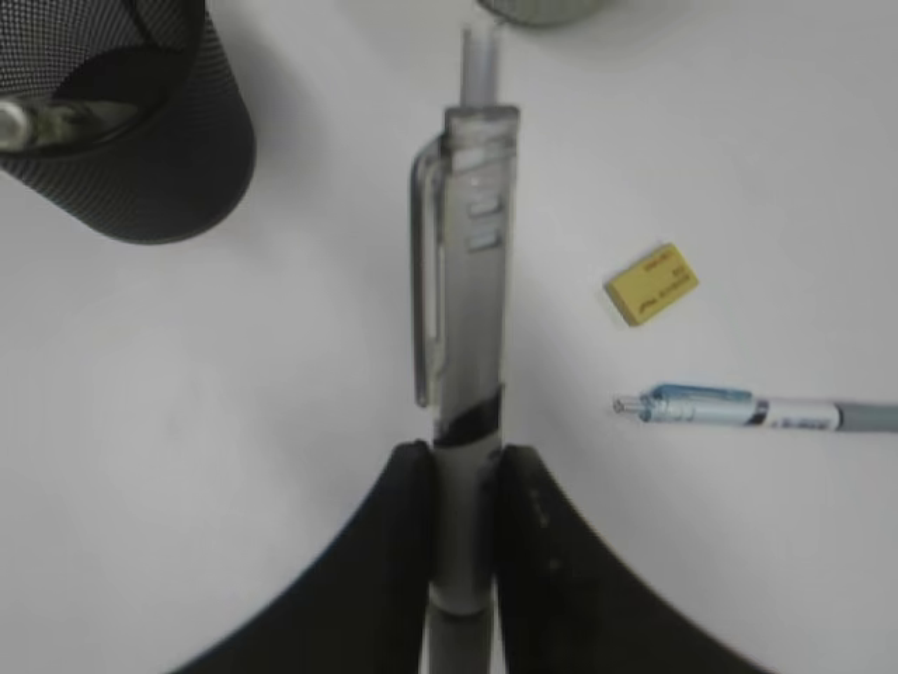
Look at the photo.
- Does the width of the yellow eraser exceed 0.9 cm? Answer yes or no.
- Yes.
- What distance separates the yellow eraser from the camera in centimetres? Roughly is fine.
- 28 cm.
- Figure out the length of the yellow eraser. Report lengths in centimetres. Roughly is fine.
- 3 cm.
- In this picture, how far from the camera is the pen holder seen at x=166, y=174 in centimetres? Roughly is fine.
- 21 cm.
